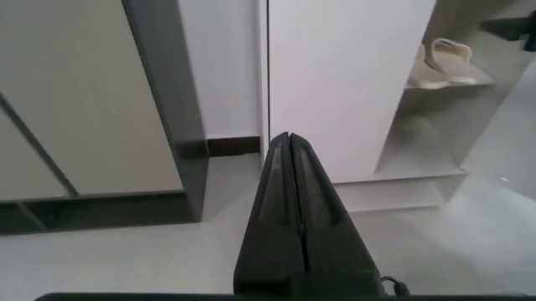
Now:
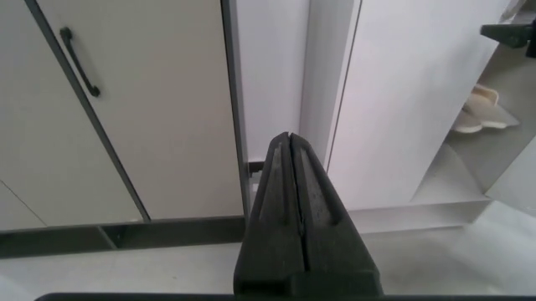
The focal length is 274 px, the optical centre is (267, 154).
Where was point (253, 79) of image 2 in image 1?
[197, 39]
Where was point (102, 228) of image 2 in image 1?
[25, 206]
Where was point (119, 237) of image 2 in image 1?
[52, 217]
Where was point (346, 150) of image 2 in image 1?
[286, 107]
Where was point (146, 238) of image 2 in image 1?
[84, 219]
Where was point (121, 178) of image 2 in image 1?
[26, 141]
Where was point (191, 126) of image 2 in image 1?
[93, 72]
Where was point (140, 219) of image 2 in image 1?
[65, 194]
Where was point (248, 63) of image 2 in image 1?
[189, 19]
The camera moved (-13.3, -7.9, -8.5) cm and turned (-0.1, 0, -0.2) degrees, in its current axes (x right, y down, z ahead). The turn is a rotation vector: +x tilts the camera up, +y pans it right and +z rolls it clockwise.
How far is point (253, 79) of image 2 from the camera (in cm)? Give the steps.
In image 1: (197, 39)
Lens distortion: small
With the camera's turn undone = (197, 39) rotated by (0.1, 0, 0.2) degrees = (197, 38)
Shift in x = 197 - 253 = -56 px
Pixels from centre = 197 - 267 = -70 px
Depth = (focal length * move right - pixels from centre * move ahead) / shift = (274 * (-13.3) - (-70) * (-8.5)) / (-56) = (-3644.2 - 595) / (-56) = -4239.2 / (-56) = 75.7 cm
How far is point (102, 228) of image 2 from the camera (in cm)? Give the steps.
In image 1: (25, 206)
Lens distortion: small
With the camera's turn undone = (25, 206) rotated by (0.1, 0, 0.2) degrees = (25, 205)
Shift in x = 25 - 102 = -77 px
Pixels from centre = 25 - 267 = -242 px
Depth = (focal length * move right - pixels from centre * move ahead) / shift = (274 * (-13.3) - (-242) * (-8.5)) / (-77) = (-3644.2 - 2057) / (-77) = -5701.2 / (-77) = 74.0 cm
